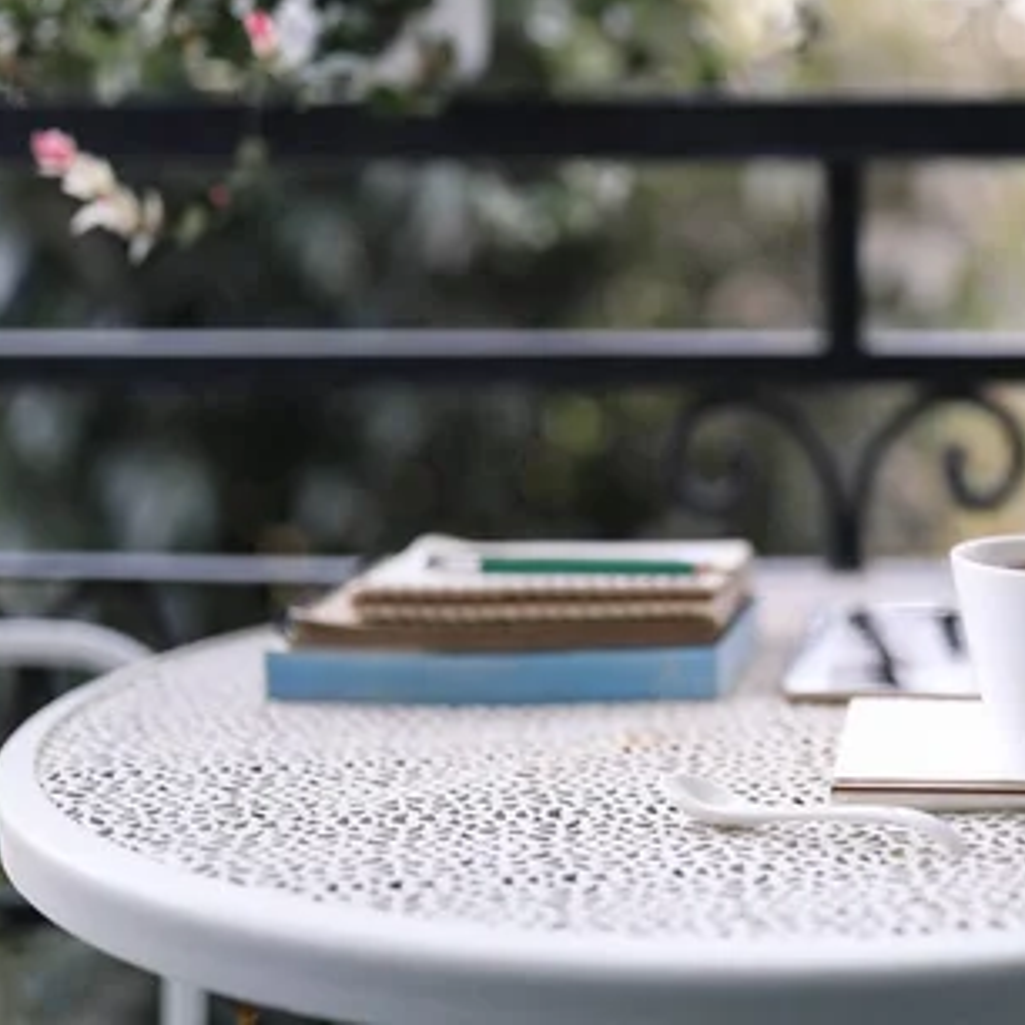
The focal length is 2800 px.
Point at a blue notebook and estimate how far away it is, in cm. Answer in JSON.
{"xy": [517, 674], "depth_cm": 116.9}
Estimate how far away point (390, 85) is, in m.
1.513
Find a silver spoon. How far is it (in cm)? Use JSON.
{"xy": [748, 815], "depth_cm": 97.9}
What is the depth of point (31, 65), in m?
1.581
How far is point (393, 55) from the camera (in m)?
1.536
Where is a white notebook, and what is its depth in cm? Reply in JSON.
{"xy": [979, 782], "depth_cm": 100.0}
